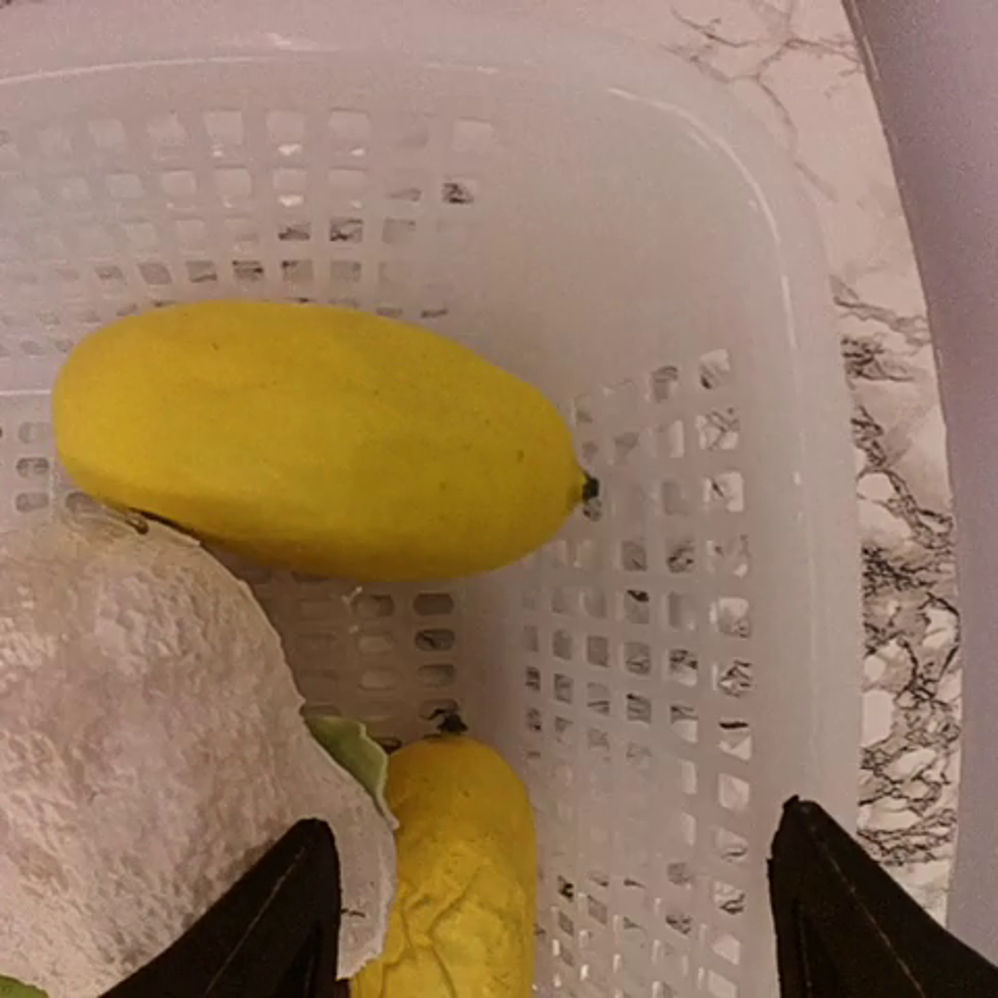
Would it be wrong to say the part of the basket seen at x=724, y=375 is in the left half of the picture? yes
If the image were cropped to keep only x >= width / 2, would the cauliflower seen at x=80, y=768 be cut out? yes
